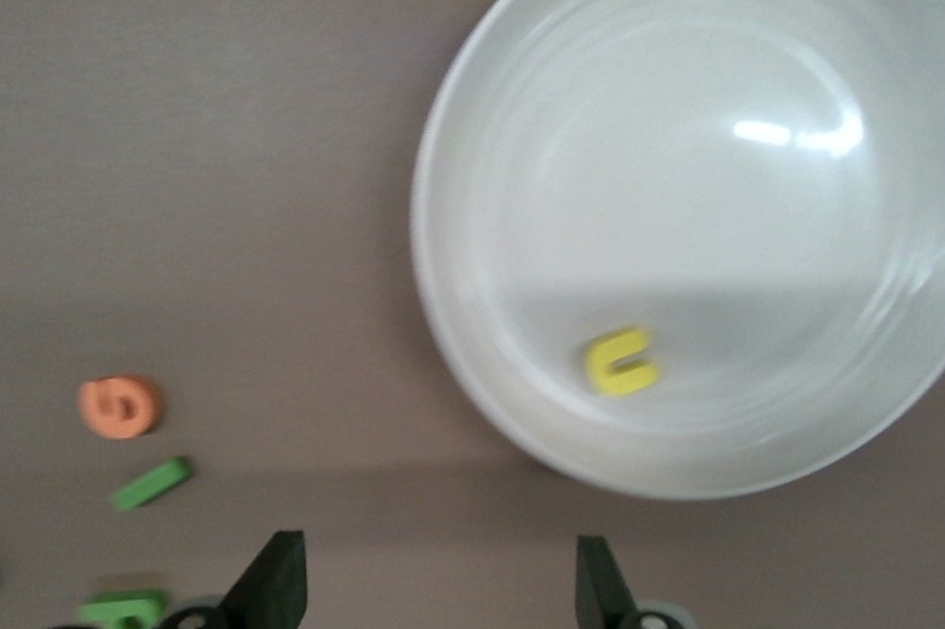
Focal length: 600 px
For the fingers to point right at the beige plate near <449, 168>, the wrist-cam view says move up.
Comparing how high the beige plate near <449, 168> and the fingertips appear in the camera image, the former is higher.
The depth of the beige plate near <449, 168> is 8 inches.
